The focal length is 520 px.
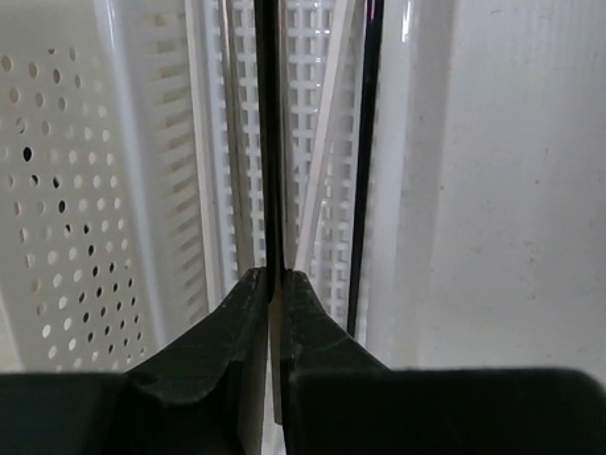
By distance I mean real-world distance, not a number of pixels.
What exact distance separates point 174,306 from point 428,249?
0.11 meters

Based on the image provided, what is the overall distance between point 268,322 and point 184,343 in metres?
0.05

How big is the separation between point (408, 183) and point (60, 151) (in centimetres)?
12.6

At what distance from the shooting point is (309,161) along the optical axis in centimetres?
21.0

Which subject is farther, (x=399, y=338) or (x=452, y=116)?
(x=399, y=338)

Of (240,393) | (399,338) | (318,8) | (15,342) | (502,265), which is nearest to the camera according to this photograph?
(240,393)

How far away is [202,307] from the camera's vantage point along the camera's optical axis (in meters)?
0.25

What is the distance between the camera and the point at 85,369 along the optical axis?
193 mm

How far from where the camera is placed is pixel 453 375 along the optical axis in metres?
0.03

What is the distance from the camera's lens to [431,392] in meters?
0.03

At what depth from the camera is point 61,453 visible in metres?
0.03

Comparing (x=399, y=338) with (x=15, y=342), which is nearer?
(x=15, y=342)

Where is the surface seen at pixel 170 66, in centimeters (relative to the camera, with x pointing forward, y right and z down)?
(20.1, -5.2, -6.3)

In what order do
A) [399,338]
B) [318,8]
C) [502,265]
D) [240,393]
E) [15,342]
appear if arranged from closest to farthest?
[240,393], [15,342], [318,8], [502,265], [399,338]

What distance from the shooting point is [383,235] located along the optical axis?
0.698 feet

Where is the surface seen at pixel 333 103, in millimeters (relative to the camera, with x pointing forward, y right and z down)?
(195, 11, -47)

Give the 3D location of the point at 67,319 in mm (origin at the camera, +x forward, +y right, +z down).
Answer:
(181, -83, 33)

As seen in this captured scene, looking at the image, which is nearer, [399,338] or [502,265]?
[502,265]

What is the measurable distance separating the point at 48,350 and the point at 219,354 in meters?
0.12

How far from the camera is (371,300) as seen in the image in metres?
0.23

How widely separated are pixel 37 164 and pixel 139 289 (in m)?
0.07

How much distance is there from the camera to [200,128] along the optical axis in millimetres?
216

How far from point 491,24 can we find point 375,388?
16.9 centimetres
